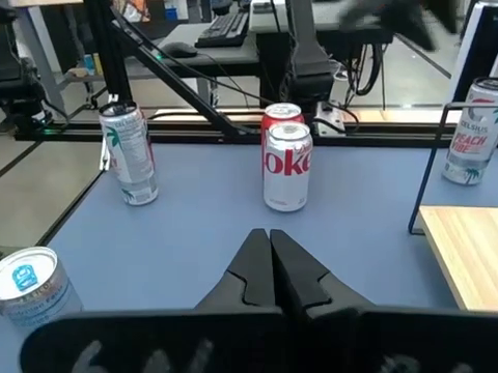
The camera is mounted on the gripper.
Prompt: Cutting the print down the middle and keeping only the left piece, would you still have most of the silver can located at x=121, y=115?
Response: Yes.

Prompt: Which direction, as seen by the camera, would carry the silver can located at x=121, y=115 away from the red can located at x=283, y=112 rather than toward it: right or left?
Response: Left.

